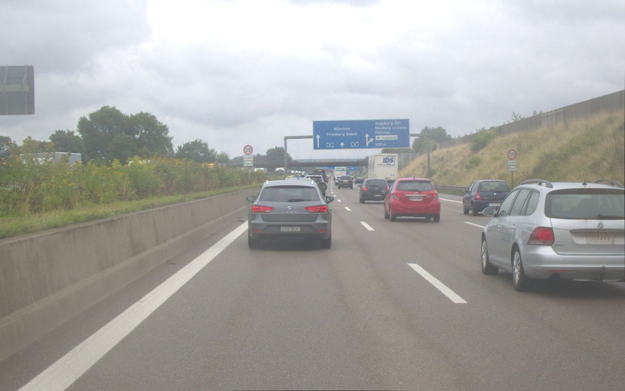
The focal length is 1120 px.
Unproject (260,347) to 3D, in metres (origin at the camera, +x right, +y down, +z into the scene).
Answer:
(-0.45, 1.38, 9.96)

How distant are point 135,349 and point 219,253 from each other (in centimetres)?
1168

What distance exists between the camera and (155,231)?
59.0 ft

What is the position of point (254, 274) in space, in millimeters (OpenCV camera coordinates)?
(-868, 1265, 17197)

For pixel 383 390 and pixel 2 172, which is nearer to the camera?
pixel 383 390

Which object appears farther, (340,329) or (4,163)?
(4,163)

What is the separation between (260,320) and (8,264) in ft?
10.3

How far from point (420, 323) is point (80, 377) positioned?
4.29 m

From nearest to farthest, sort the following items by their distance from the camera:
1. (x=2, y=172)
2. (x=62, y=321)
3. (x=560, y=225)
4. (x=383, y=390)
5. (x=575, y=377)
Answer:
1. (x=383, y=390)
2. (x=575, y=377)
3. (x=62, y=321)
4. (x=560, y=225)
5. (x=2, y=172)

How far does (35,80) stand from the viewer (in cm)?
6660

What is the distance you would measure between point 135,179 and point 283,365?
18519 millimetres

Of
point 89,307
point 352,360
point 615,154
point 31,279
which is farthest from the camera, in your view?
point 615,154

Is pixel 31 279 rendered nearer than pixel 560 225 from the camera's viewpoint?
Yes

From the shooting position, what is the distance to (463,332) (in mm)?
10952

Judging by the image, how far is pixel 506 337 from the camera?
411 inches

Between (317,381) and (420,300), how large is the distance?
5520 millimetres

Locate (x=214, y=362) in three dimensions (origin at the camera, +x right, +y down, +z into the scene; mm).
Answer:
(-785, 1387, 9132)

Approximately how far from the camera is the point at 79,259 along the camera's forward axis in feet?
39.8

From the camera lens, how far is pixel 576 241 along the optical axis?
507 inches

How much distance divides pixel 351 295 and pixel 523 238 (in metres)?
2.44

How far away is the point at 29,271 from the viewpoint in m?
10.1

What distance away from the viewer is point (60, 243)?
11.5 m

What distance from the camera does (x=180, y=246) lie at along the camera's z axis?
66.8ft
